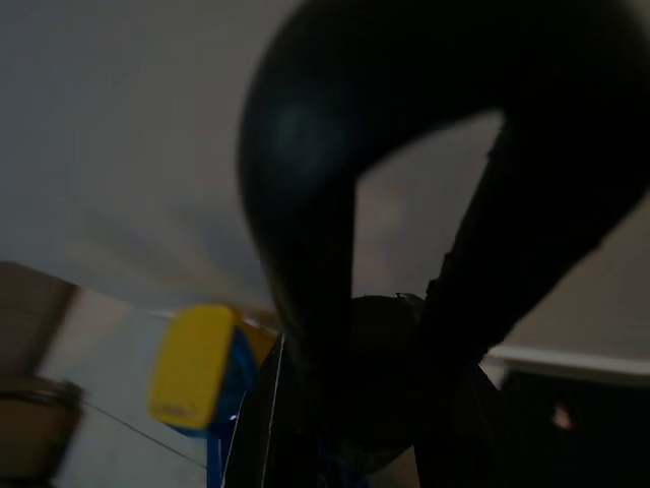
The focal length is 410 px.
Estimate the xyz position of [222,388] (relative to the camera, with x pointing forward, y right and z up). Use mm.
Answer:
(707, -175, -260)

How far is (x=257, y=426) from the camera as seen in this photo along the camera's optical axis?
0.065m

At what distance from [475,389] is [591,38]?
57 mm

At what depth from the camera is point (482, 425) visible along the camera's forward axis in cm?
6.5

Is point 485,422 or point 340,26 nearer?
point 340,26

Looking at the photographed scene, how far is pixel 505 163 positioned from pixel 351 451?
0.054 metres

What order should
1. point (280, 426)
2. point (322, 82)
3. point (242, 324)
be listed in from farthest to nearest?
point (242, 324)
point (280, 426)
point (322, 82)

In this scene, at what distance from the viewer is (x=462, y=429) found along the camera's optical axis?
2.60 inches

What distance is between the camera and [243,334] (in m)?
0.754

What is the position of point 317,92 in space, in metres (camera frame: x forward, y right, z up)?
(0.038, -0.001, 0.013)

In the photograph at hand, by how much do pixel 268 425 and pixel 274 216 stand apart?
0.039m

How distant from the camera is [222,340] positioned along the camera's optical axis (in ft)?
2.420

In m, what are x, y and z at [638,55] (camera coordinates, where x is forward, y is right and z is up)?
(0.042, 0.032, 0.019)

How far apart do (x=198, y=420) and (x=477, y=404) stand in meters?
0.729

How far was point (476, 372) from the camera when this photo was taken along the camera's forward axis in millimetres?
77

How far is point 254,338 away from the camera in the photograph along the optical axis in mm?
775

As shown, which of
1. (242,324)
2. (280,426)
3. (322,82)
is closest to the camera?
(322,82)

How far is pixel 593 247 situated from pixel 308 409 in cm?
4.9

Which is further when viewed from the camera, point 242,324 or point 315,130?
point 242,324

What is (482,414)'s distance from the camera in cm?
6.7

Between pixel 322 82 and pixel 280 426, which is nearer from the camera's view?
pixel 322 82

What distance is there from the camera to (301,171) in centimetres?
4.0
